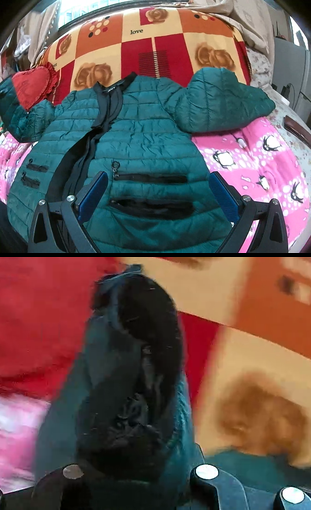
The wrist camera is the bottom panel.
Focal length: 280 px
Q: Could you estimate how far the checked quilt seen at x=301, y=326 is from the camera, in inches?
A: I'd say 18.6 inches.
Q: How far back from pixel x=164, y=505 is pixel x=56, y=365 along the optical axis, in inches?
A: Looks like 12.1 inches.
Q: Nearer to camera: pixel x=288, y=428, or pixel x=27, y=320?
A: Pixel x=27, y=320 is nearer.
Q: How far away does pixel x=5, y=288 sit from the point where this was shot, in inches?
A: I'd estimate 12.4 inches.
